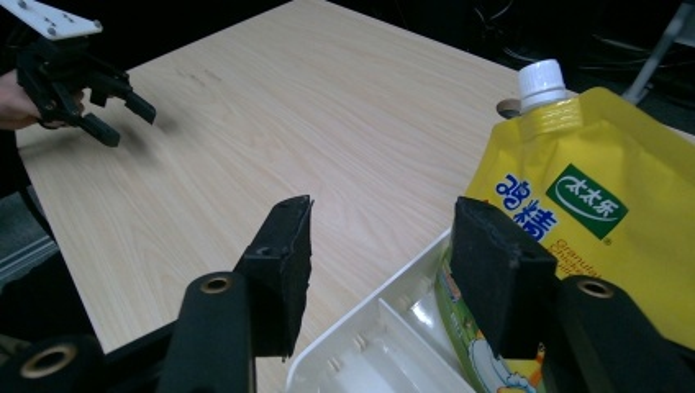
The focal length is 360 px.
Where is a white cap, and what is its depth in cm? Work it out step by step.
Pixel: (541, 79)
Opposite edges: (533, 64), (544, 103)
Apparent size = √((544 − 533)² + (103 − 64)²) = 41 px
Actual size ≈ 2.1 cm
Depth = focal length × actual size / apparent size = 360 × 2.1 / 41 = 18.4 cm
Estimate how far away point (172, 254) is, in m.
0.364
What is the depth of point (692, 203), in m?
0.131
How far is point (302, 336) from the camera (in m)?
0.298
